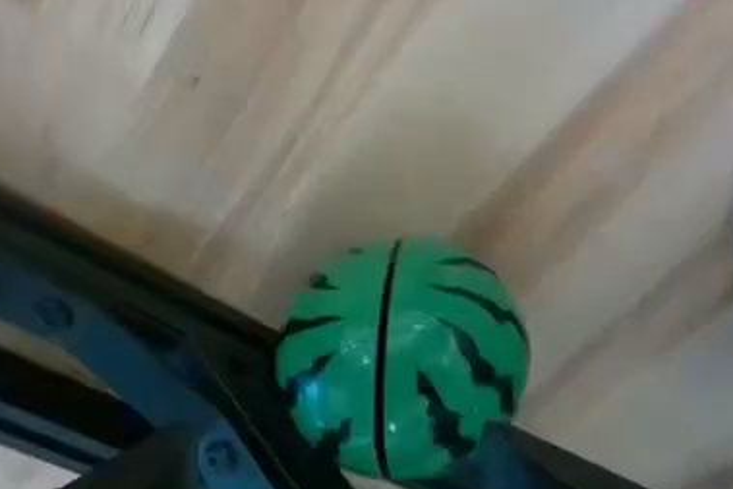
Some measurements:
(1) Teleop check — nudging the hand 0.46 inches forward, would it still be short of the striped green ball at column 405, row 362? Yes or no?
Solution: yes
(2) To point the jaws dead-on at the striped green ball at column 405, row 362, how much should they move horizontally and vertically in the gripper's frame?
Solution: For the TCP to aim directly at the striped green ball at column 405, row 362, the required in-plane correction is 0.6 inches to the right and 0.2 inches up.
